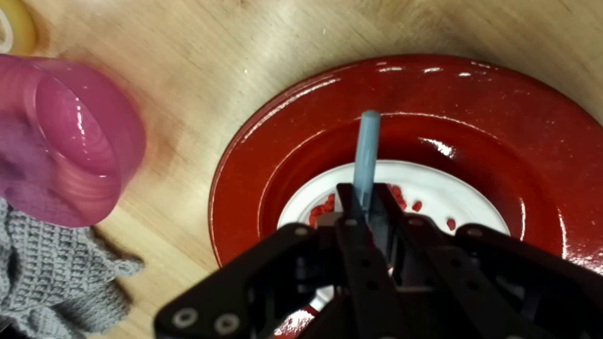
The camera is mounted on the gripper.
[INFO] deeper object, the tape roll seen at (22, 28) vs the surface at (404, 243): the tape roll seen at (22, 28)
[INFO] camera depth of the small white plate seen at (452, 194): 20.1 centimetres
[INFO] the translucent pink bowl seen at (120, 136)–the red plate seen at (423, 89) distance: 17.9 centimetres
